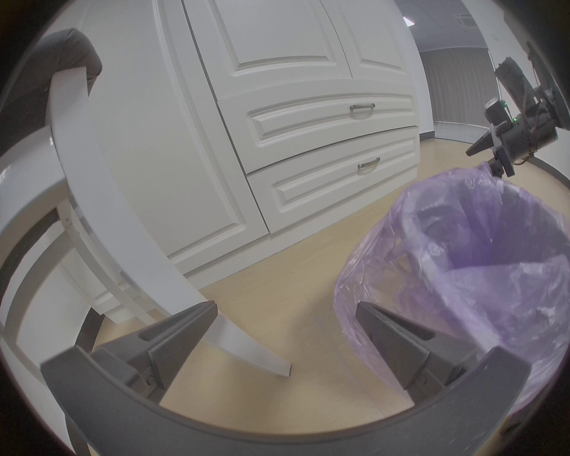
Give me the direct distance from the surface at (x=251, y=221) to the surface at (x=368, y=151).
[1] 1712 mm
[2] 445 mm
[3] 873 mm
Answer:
[2]
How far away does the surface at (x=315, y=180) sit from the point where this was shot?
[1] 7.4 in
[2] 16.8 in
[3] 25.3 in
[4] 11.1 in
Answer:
[2]
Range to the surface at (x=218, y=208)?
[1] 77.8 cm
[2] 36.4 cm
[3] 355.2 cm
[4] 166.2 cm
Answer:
[2]
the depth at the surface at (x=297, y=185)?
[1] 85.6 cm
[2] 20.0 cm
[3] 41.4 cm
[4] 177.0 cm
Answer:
[3]
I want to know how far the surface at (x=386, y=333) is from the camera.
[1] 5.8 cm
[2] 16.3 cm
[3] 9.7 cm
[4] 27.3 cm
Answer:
[1]
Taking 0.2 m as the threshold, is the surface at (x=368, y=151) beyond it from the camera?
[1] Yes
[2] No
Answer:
[1]
